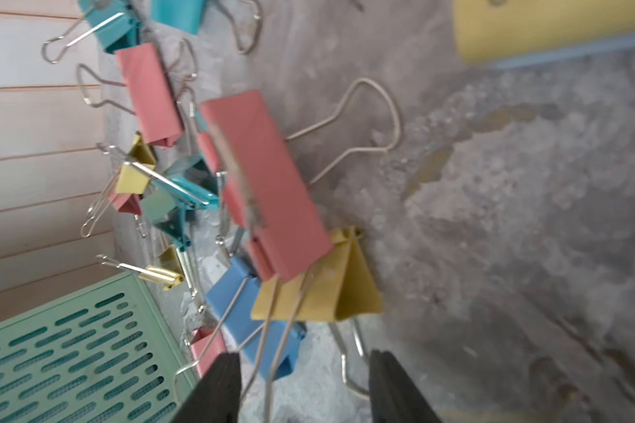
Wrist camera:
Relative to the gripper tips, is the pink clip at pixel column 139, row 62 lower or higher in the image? higher
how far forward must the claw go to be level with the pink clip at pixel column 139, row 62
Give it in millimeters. 126 mm
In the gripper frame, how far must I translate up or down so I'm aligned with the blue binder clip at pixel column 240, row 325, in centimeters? 3.3 cm down
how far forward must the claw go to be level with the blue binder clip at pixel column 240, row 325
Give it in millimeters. 44 mm
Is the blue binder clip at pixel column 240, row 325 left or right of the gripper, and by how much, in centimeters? 3.2 cm left
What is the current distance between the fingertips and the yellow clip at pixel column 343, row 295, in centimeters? 2.2 cm
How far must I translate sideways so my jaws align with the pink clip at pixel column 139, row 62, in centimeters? 9.4 cm left
